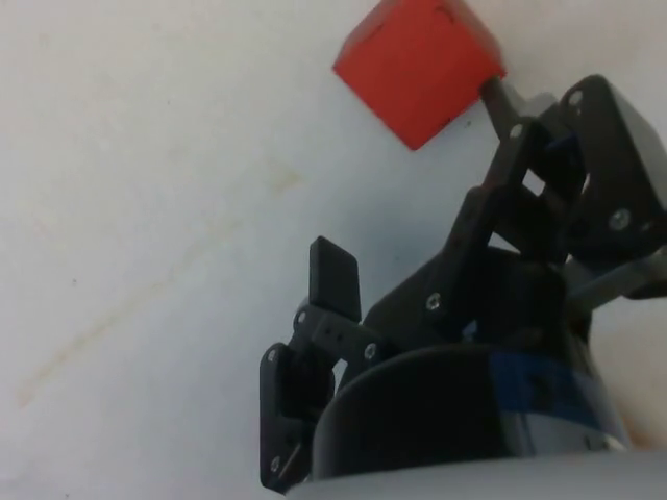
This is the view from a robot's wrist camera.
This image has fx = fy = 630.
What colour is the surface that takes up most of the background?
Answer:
Mostly off-white
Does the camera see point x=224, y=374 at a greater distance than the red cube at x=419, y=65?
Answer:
Yes
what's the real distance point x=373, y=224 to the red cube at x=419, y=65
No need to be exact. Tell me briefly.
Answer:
12 cm
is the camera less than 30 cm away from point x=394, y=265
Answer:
No
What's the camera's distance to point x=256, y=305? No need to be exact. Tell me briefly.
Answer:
I'd estimate 40 cm.
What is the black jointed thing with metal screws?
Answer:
It is a robotic gripper with two fingers.
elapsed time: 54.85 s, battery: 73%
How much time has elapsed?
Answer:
The elapsed time is 54.85 s.
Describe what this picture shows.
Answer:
A black robot gripper reaches over a pale, lightly stained surface, with a red block near the tip of one of its fingers.
